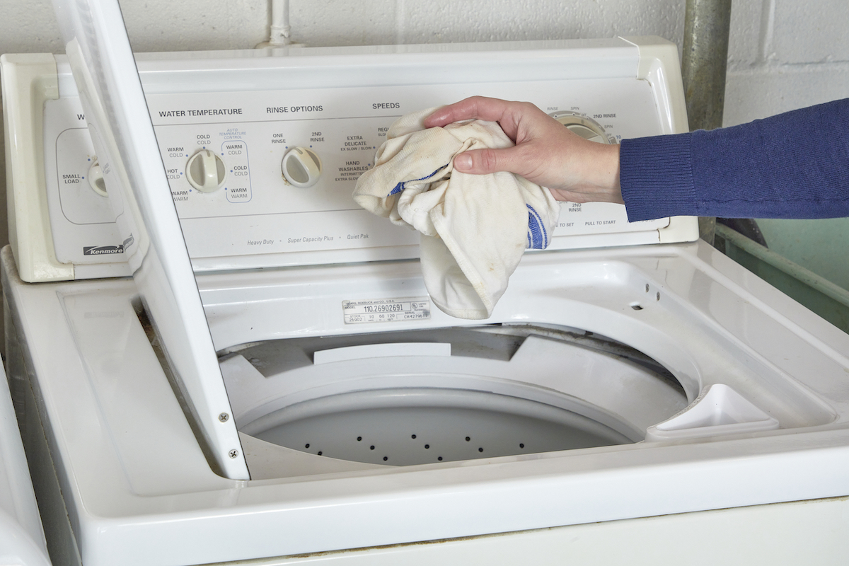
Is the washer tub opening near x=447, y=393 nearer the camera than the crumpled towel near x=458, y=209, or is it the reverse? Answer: the crumpled towel
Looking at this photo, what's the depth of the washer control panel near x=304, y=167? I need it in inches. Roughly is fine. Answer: 40 in
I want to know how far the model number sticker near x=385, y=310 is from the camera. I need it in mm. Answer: 1038 mm
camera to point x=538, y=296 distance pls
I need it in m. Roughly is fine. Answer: 1.04 m
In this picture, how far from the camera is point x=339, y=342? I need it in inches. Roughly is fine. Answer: 42 in
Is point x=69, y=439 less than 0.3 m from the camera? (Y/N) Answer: N
